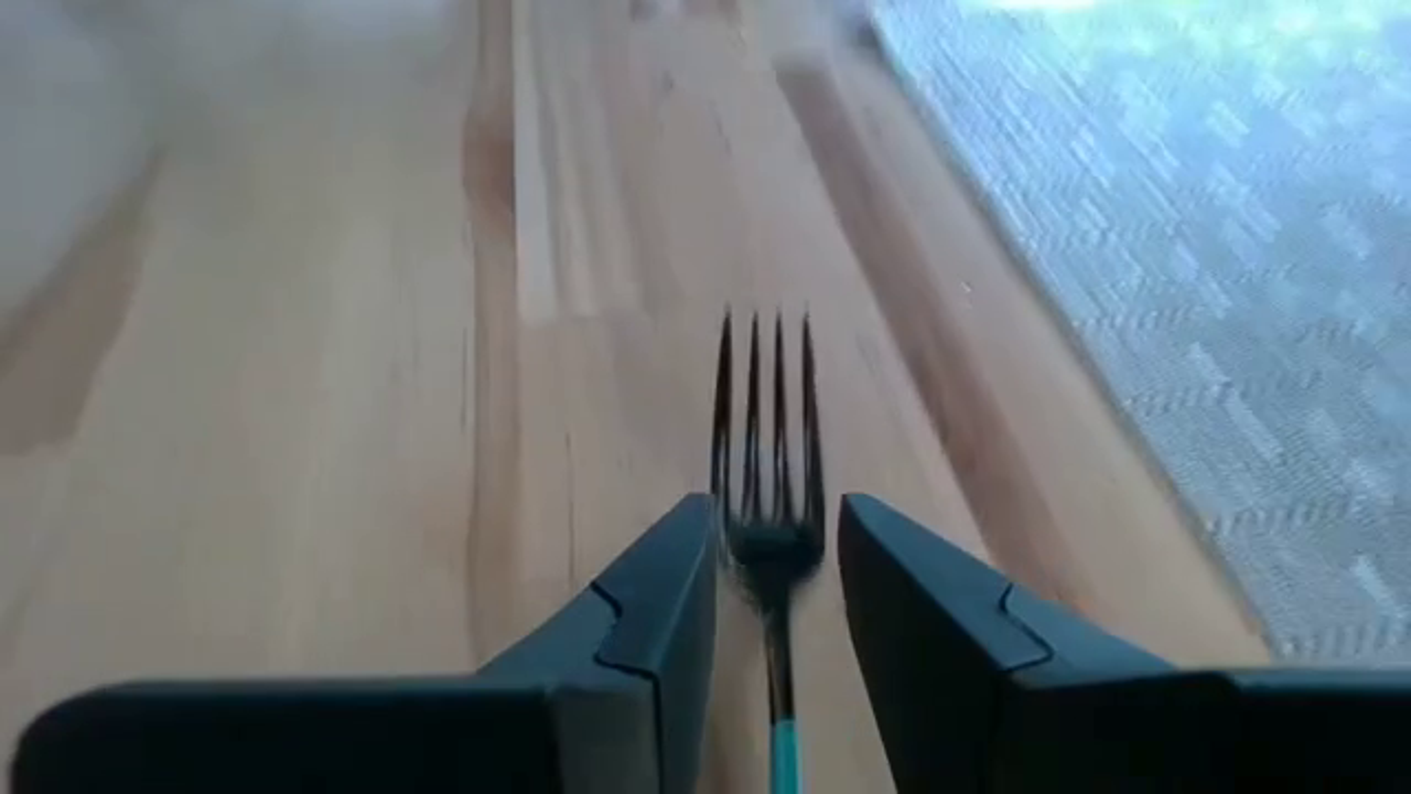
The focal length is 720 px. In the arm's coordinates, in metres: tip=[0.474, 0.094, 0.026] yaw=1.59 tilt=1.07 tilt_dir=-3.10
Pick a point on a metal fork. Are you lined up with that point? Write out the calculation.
Metal fork: pixel (772, 543)
Where the gripper would land, going straight down: (780, 601)
Offset right in the picture ≈ -0.001 m
Offset up in the picture ≈ 0.012 m
Picture right, in the arm's axes = (cos(yaw), sin(yaw)) = (cos(1.59), sin(1.59)) = (-0.019, 1.000)
Picture up, in the arm's axes = (-sin(yaw), cos(yaw)) = (-1.000, -0.019)
Move = offset right × picture right + offset up × picture up = -0.001 × (-0.019, 1.000) + 0.012 × (-1.000, -0.019) = (-0.012, -0.001) m
Goal = tip + move = (0.474, 0.094) + (-0.012, -0.001) = (0.462, 0.093) m
Length of the move = √((-0.012)² + (-0.001)²) = 0.012 m
Lined up (within 0.02 m)? 0.012 < 0.02, so yes
